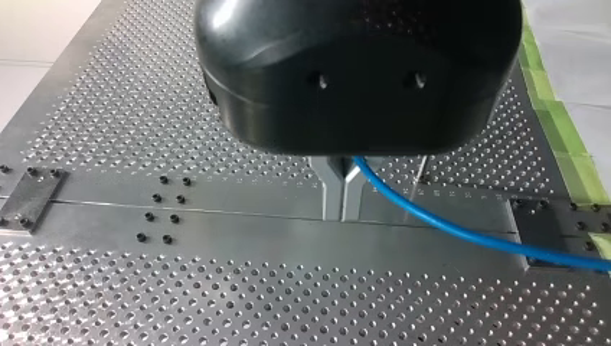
1. Give me the depth of the spot at (114, 215).
A: 535 mm B: 253 mm
A
2. Is the spot at (22, 219) or the spot at (492, 131) the nearer one?
A: the spot at (22, 219) B: the spot at (492, 131)
A
3. What's the range from the camera to the spot at (124, 146)?
A: 980 mm B: 384 mm C: 614 mm
C
4. Is the camera closer to the spot at (293, 287) than to the spot at (23, 54)?
A: Yes B: No
A
